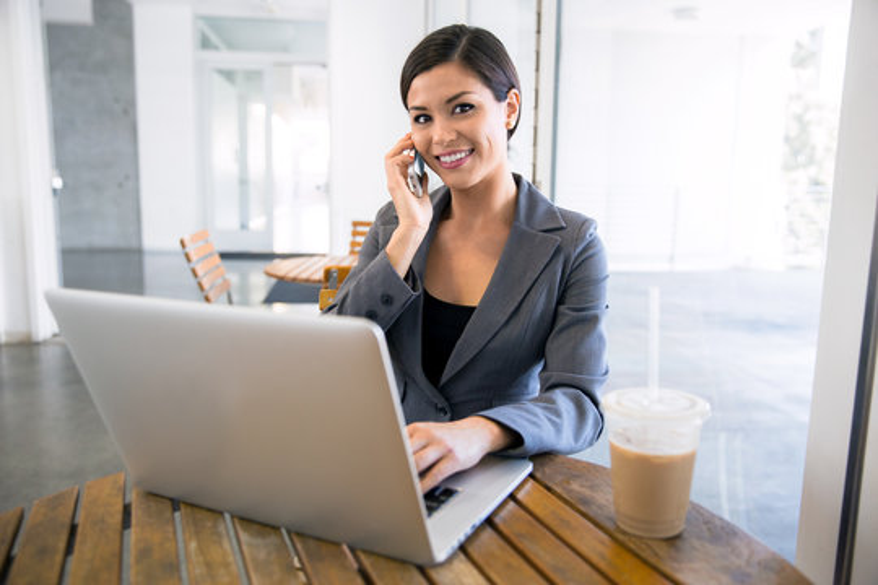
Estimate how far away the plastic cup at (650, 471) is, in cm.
74.2
